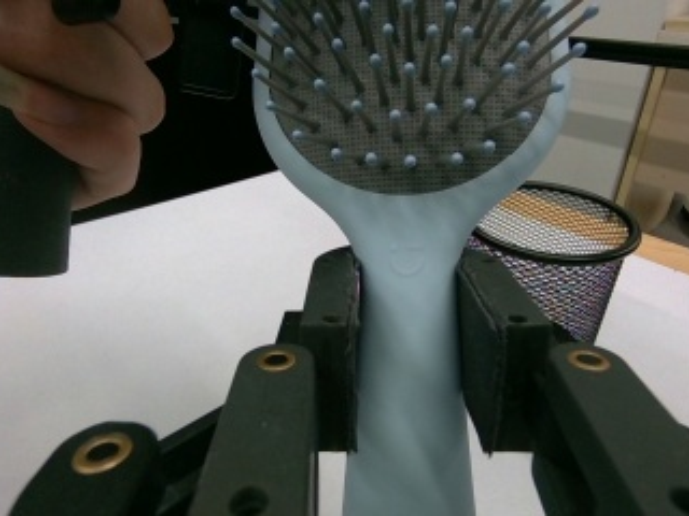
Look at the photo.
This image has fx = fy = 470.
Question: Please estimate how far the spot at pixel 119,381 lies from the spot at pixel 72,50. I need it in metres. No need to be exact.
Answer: Just about 0.21m.

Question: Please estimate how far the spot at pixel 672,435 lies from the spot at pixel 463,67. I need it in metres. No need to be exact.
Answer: Just about 0.06m.

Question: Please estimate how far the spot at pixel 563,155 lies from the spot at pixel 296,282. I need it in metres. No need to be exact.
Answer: Just about 1.32m.

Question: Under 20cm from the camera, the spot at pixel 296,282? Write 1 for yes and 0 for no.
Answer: 0

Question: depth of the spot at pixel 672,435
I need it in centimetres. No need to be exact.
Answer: Depth: 5cm.

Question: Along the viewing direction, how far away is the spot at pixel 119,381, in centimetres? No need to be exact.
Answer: Roughly 28cm.

